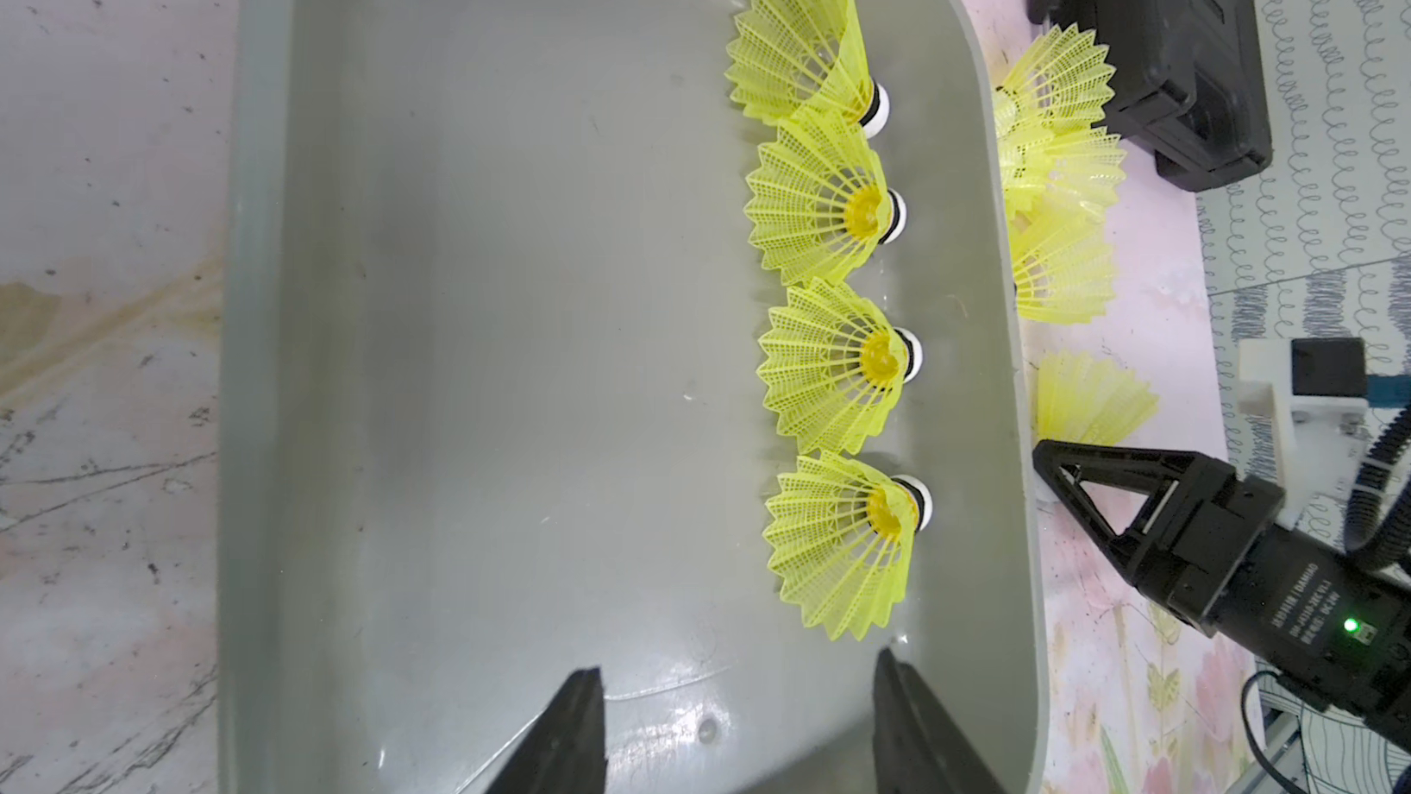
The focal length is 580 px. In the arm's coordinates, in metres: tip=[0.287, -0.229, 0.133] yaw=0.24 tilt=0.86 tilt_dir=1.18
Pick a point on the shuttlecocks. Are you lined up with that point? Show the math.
Shuttlecocks: at (813, 214)
Where the gripper would land if lowered vertically: (543, 598)
Gap right in the image ≈ 0.107 m
Gap up in the image ≈ 0.147 m
Image right, in the arm's axes = (cos(yaw), sin(yaw)) = (cos(0.24), sin(0.24)) = (0.971, 0.238)
Image up, in the arm's axes = (-sin(yaw), cos(yaw)) = (-0.238, 0.971)
Move = gap right × image right + gap up × image up = 0.107 × (0.971, 0.238) + 0.147 × (-0.238, 0.971) = (0.069, 0.168) m
Target = tip + move = (0.287, -0.229) + (0.069, 0.168) = (0.356, -0.061) m
Length of the move = √(0.069² + 0.168²) = 0.182 m
Lined up (within 0.02 m)? 0.182 ≥ 0.02, so no
